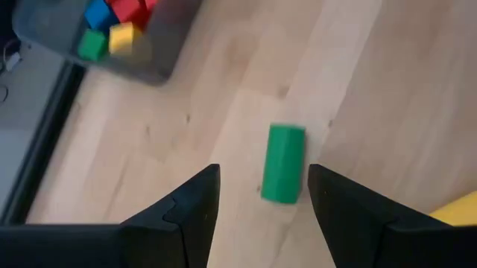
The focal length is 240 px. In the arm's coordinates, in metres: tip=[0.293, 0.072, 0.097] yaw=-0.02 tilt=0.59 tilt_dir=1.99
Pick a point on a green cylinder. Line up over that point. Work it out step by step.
Green cylinder: at (285, 149)
Where the gripper would land: (282, 179)
Offset right in the image ≈ 0.004 m
Offset up in the image ≈ 0.022 m
Image right, in the arm's axes = (cos(yaw), sin(yaw)) = (cos(-0.02), sin(-0.02)) = (1.000, -0.020)
Image up, in the arm's axes = (-sin(yaw), cos(yaw)) = (0.020, 1.000)
Move = offset right * image right + offset up * image up = 0.004 * (1.000, -0.020) + 0.022 * (0.020, 1.000) = (0.004, 0.022) m
New position = tip + move = (0.293, 0.072) + (0.004, 0.022) = (0.297, 0.094) m
Length of the move = sqrt(0.004^2 + 0.022^2) = 0.022 m
Lined up before the move (within 0.02 m)? 0.022 >= 0.02, so no
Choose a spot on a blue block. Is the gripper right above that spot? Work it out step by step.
Blue block: at (100, 16)
Where the gripper would land: (282, 179)
Offset right in the image ≈ -0.192 m
Offset up in the image ≈ 0.177 m
Image right, in the arm's axes = (cos(yaw), sin(yaw)) = (cos(-0.02), sin(-0.02)) = (1.000, -0.020)
Image up, in the arm's axes = (-sin(yaw), cos(yaw)) = (0.020, 1.000)
Move = offset right * image right + offset up * image up = -0.192 * (1.000, -0.020) + 0.177 * (0.020, 1.000) = (-0.188, 0.181) m
New position = tip + move = (0.293, 0.072) + (-0.188, 0.181) = (0.105, 0.253) m
Length of the move = sqrt((-0.188)^2 + 0.181^2) = 0.261 m
Lined up (within 0.02 m)? 0.261 >= 0.02, so no
